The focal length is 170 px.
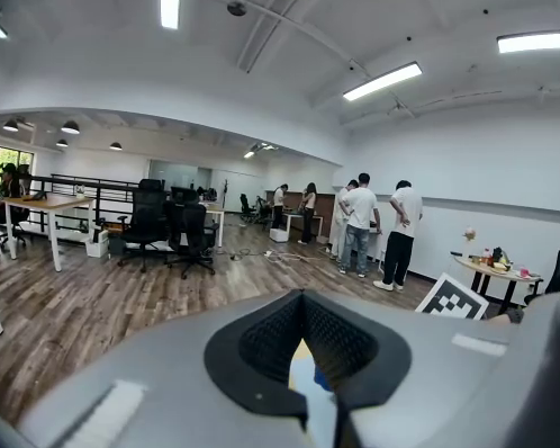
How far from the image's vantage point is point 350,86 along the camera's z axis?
239.1cm

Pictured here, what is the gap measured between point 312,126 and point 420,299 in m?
3.79

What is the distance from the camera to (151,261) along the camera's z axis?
7.178 feet

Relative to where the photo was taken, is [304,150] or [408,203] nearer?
[408,203]

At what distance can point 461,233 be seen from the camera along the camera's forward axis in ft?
6.11

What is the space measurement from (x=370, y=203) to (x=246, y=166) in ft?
15.09

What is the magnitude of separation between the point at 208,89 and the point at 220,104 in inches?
13.61

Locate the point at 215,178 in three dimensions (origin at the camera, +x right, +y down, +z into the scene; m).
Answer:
(-2.236, -1.522, 5.588)

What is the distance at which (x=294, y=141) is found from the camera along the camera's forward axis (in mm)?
3202

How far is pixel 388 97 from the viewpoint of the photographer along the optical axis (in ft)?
7.37

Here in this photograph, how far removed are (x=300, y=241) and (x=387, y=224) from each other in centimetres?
228.4

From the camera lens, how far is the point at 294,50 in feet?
6.21

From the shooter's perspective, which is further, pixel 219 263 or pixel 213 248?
pixel 213 248

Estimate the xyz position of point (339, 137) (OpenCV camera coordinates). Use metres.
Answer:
(1.417, -2.116, 3.669)

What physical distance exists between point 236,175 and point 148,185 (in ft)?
12.48

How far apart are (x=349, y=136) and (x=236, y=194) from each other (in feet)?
13.60

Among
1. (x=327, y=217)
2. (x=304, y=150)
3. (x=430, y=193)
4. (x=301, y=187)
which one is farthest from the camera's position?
(x=301, y=187)

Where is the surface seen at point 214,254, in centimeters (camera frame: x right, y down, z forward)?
(-114.2, 54.2, 290.6)

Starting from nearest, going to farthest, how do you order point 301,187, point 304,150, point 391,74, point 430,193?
point 391,74, point 430,193, point 304,150, point 301,187

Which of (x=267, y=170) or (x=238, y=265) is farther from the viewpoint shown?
(x=267, y=170)

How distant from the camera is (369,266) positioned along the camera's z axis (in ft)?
10.10

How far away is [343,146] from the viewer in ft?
12.34

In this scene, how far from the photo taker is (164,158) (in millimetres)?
5017
